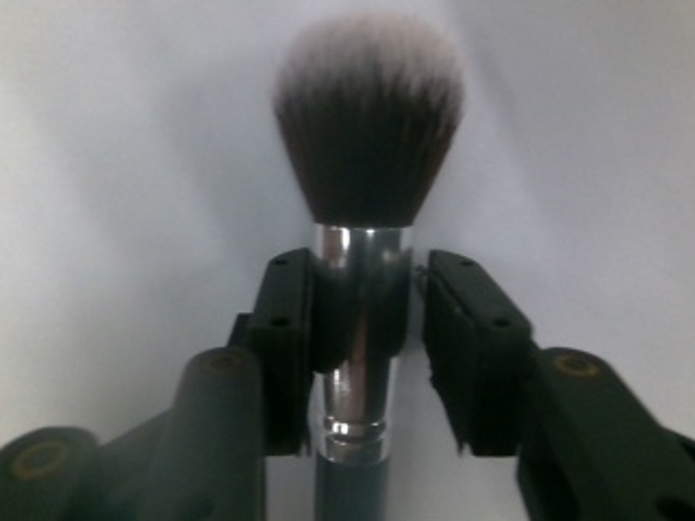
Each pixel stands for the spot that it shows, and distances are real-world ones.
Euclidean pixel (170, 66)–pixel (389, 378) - 77mm
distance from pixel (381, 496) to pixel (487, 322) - 43mm
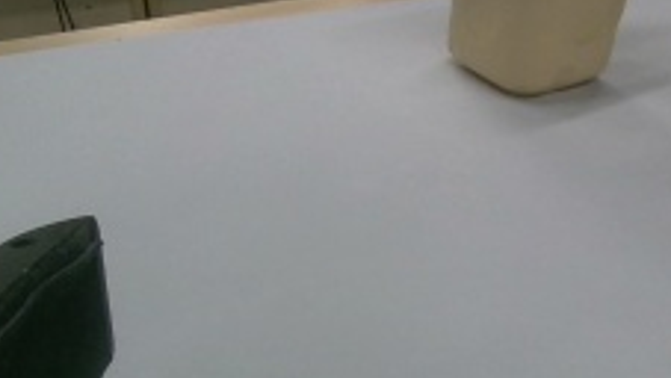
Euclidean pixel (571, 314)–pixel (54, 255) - 196mm
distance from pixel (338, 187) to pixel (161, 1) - 1387mm
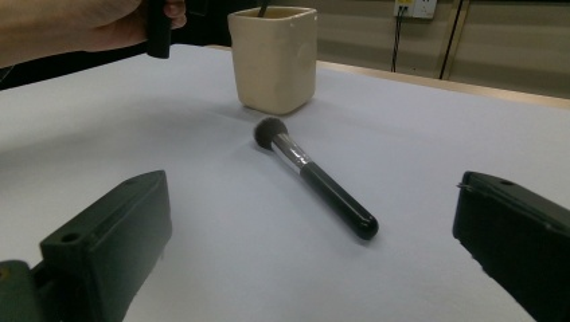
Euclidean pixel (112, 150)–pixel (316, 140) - 215mm
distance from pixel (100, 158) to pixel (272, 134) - 177mm
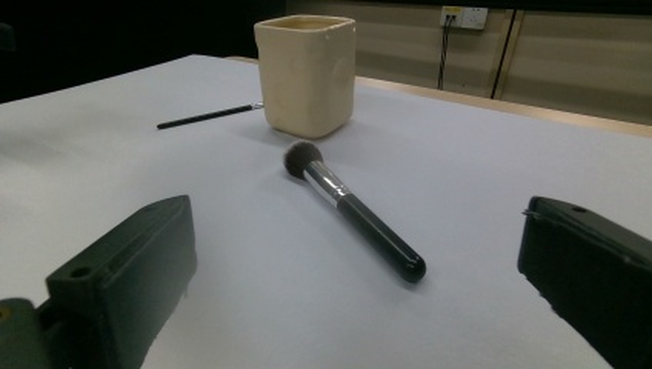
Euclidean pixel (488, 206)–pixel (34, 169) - 411mm
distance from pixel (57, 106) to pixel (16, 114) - 45mm
